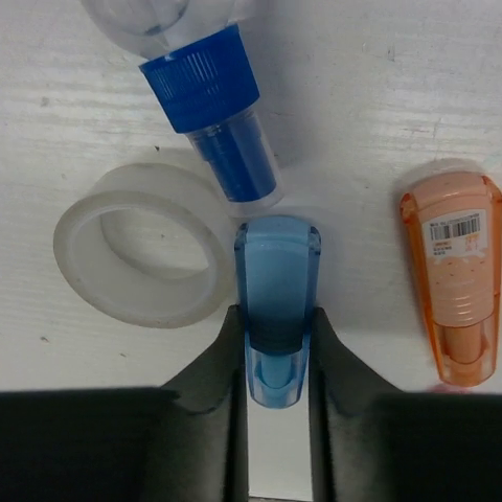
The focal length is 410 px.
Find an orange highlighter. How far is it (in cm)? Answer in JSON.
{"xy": [453, 209], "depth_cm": 11.1}
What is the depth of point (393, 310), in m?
0.149
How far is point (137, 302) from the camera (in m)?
0.132
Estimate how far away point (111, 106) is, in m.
0.112
